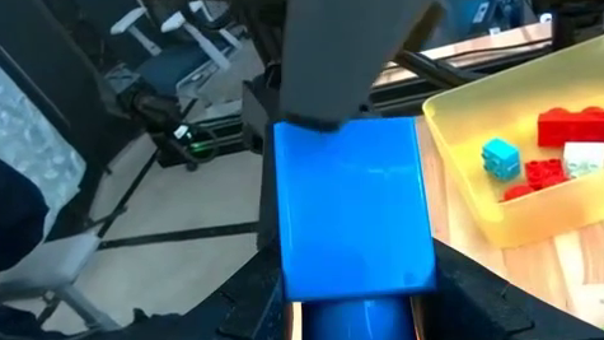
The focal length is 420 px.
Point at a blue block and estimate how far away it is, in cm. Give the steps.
Location: (352, 266)
Endpoints: (279, 213), (426, 203)
Apparent span = sqrt((426 - 279)^2 + (213 - 203)^2) = 147 px
Actual span ≈ 3.1 cm
Distance = focal length * actual span / apparent span = 420 * 3.1 / 147 = 8.9 cm
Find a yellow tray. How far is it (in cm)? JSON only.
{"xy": [538, 217], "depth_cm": 34.3}
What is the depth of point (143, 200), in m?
2.456
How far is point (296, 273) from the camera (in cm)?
8.3
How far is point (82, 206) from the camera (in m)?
2.532
